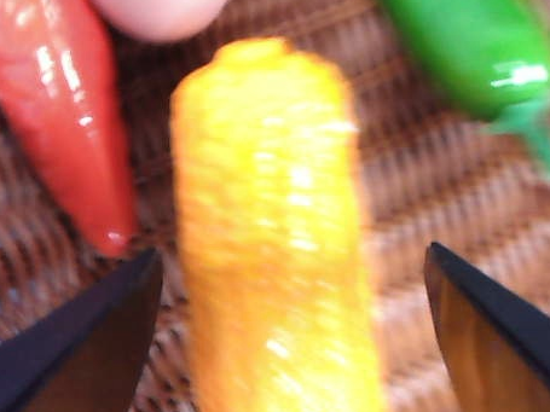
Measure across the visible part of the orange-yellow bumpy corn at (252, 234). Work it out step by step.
Physical size ≈ 4.5 cm
Endpoints: (178, 242), (366, 223)
Size in pixels = sqrt((366 - 178)^2 + (242 - 223)^2) = 189 px
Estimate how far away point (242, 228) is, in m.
0.117
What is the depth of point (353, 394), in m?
0.121
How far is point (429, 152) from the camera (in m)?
0.169
